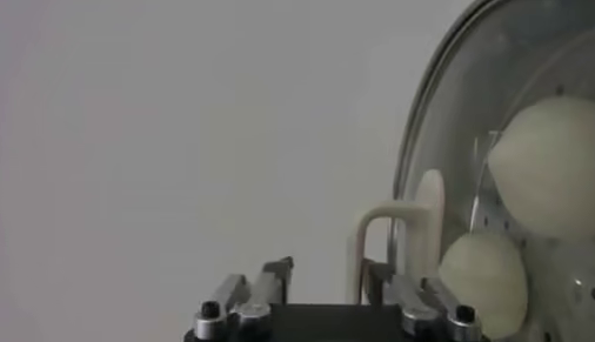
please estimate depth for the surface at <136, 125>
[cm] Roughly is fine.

51

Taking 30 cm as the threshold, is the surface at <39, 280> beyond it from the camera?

Yes

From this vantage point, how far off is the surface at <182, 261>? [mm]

523

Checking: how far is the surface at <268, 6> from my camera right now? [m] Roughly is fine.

0.51

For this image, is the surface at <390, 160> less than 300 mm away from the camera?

No

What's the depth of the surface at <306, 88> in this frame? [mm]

519

